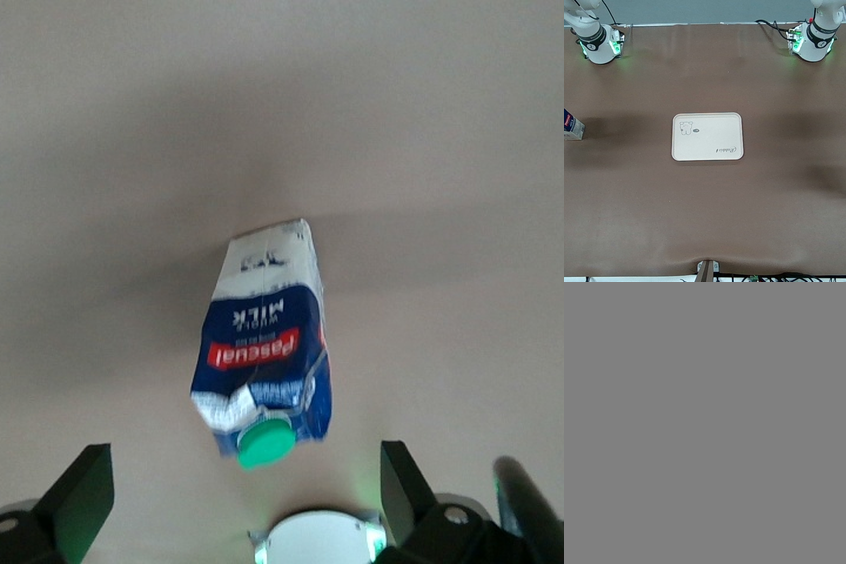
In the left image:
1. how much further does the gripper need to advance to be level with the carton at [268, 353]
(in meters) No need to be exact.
0.10 meters
